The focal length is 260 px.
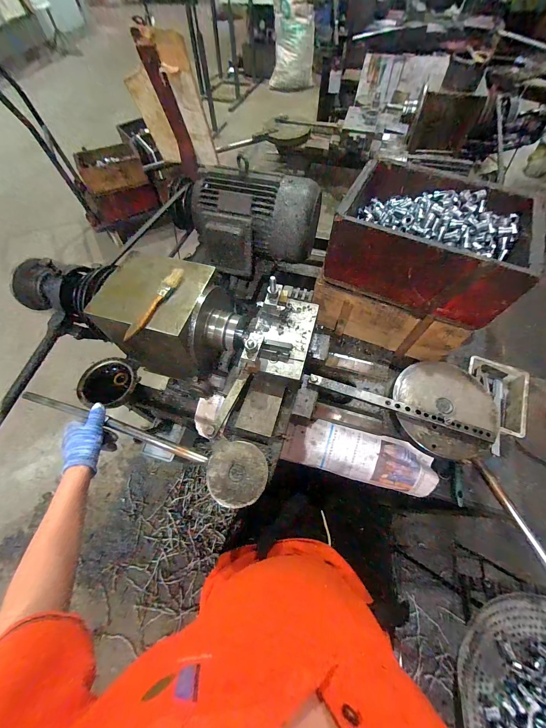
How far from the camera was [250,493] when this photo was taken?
16.12 inches

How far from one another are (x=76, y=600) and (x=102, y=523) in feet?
0.84

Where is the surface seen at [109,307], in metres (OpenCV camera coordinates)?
(-0.282, -0.098, 0.455)

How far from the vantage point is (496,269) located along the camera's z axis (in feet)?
1.42

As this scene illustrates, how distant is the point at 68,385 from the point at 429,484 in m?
0.80

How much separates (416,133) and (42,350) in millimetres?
1276

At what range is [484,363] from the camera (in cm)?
65.5

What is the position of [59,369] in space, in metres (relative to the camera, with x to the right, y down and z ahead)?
(-0.438, 0.012, 0.543)

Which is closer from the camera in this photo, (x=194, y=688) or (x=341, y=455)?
(x=194, y=688)

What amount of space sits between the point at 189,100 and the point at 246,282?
18.37 inches

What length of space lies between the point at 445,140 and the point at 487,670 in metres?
1.38

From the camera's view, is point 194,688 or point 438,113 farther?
point 438,113

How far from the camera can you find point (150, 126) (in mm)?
763

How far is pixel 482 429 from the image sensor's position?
0.46 m

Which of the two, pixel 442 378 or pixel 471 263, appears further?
pixel 442 378

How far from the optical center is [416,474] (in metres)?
0.54

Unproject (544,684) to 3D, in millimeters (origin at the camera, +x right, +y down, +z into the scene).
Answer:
(474, 560, 462)

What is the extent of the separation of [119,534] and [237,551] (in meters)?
0.94

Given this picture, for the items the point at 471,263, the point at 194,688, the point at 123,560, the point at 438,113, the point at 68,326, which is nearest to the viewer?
the point at 194,688

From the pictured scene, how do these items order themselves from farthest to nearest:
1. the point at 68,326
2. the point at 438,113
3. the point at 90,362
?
the point at 438,113 → the point at 90,362 → the point at 68,326

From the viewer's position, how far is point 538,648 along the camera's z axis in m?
0.48

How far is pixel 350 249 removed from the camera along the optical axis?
0.52 metres

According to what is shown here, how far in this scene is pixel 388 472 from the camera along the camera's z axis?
1.816ft
